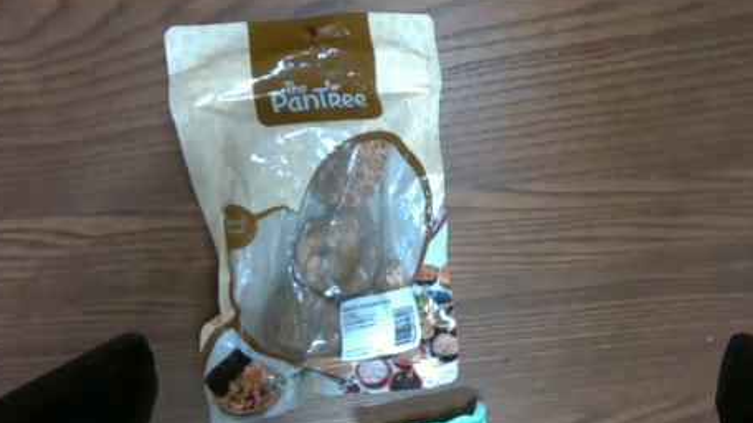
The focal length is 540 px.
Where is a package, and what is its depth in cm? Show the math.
Pixel: (306, 96)
Edge pixels: (299, 20), (330, 394)
Size in the image = sqrt((330 - 299)^2 + (394 - 20)^2) = 375 px
True size: about 21.7 cm
Depth = focal length * true size / size in the image = 540 * 21.7 / 375 = 31.2 cm
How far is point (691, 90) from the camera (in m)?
0.377
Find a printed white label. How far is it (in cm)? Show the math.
Pixel: (380, 316)
Edge pixels: (342, 332), (416, 317)
Size in the image = sqrt((416 - 342)^2 + (332 - 317)^2) = 76 px
True size: about 4.5 cm
Depth = focal length * true size / size in the image = 540 * 4.5 / 76 = 32.0 cm
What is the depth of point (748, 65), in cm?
38.5
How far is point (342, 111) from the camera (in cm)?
30.2
